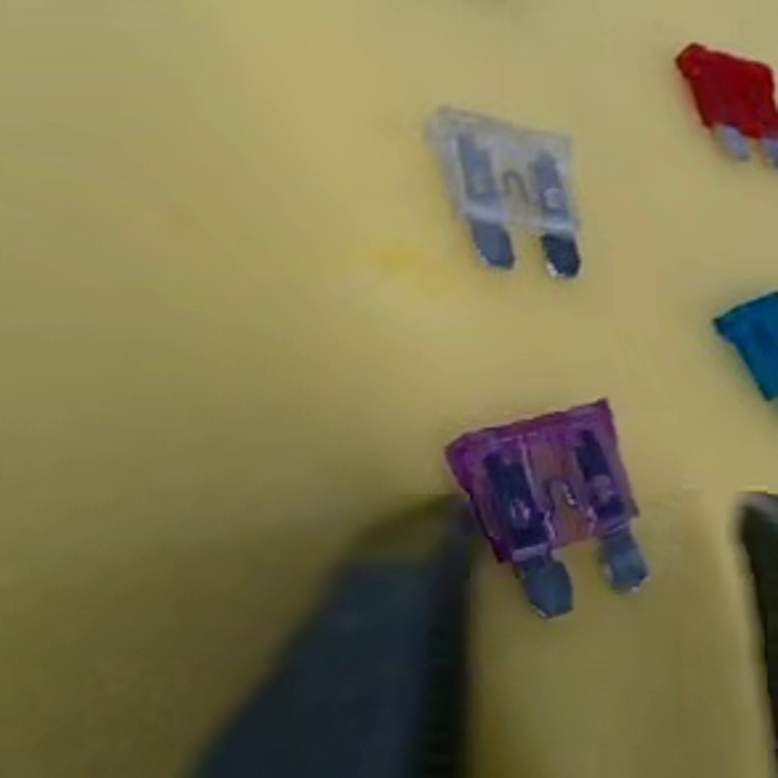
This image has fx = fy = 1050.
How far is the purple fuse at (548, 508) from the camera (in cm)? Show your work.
Real span ≈ 1.8 cm
Edge pixels: (525, 420), (570, 592)
Span in the image = √((570 - 525)² + (592 - 420)²) = 178 px
Distance from the camera = focal length · real span / span in the image = 1050 · 1.8 / 178 = 10.6 cm
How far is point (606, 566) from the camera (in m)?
0.11
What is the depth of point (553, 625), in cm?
10.2
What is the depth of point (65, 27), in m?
0.10
